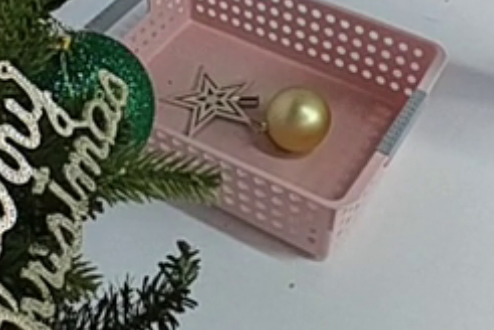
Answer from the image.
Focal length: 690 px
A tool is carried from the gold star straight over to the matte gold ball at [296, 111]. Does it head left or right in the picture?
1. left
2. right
2. right
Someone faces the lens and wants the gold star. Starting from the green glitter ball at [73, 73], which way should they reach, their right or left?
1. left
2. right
1. left
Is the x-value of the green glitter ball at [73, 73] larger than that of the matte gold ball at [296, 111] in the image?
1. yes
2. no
2. no
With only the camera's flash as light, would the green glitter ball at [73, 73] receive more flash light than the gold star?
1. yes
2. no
1. yes
